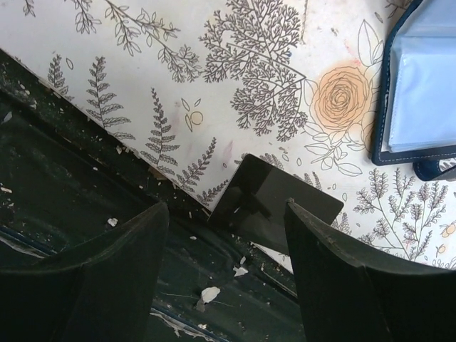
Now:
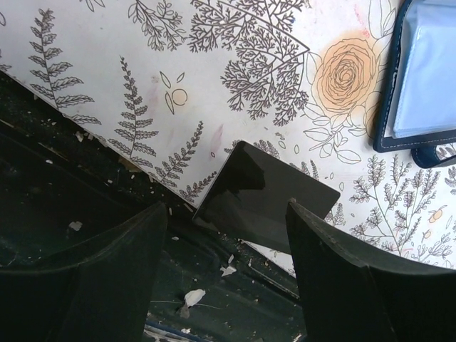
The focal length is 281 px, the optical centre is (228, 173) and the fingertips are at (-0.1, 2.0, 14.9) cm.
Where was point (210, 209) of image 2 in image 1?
[223, 213]
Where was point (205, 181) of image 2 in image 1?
[218, 188]
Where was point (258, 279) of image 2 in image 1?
[269, 283]
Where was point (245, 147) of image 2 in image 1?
[252, 159]
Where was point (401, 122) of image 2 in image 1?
[395, 138]
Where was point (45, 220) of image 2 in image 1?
[89, 216]
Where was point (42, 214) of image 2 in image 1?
[87, 210]
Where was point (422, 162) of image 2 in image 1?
[423, 175]
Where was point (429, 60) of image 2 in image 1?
[418, 84]
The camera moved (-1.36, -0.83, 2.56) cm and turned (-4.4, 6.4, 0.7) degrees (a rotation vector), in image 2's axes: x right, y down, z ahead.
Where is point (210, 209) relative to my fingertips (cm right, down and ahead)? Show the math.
Same point in image 1: (223, 213)
Lens distortion: small
With the camera's turn undone = (223, 213) rotated by (4.4, -6.4, -0.7) degrees = (192, 192)
Shift in x = 192 - 210 = -18 px
Pixels from centre = 192 - 228 = -36 px
Depth = (focal length · move right - pixels from centre · move ahead) / shift = (281 · (-1.36) - (-36) · 2.56) / (-18) = (-382.16 - (-92.16)) / (-18) = -290 / (-18) = 16.1 cm
Right of the camera = (x - centre x) · depth / focal length = (210 - 228) · 16.1 / 281 = -1.0 cm
Down from the camera = (y - centre y) · depth / focal length = (209 - 173) · 16.1 / 281 = 2.1 cm
Offset = (right, down, depth) - fingertips = (-1.0, 2.1, 16.1) - (-0.1, 2.0, 14.9) = (-0.9, 0.1, 1.2) cm
Would the fingertips close on that exact spot? maybe
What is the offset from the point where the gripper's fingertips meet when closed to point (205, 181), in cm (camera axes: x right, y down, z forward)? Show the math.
Same point in image 1: (218, 188)
Lens distortion: small
With the camera's turn undone = (218, 188) rotated by (4.4, -6.4, -0.7) degrees = (186, 167)
Shift in x = 186 - 205 = -19 px
Pixels from centre = 186 - 228 = -42 px
Depth = (focal length · move right - pixels from centre · move ahead) / shift = (281 · (-1.36) - (-42) · 2.56) / (-19) = (-382.16 - (-107.52)) / (-19) = -274.64 / (-19) = 14.5 cm
Right of the camera = (x - centre x) · depth / focal length = (205 - 228) · 14.5 / 281 = -1.2 cm
Down from the camera = (y - centre y) · depth / focal length = (181 - 173) · 14.5 / 281 = 0.4 cm
Offset = (right, down, depth) - fingertips = (-1.2, 0.4, 14.5) - (-0.1, 2.0, 14.9) = (-1.1, -1.6, -0.4) cm
Would the fingertips close on that exact spot? maybe
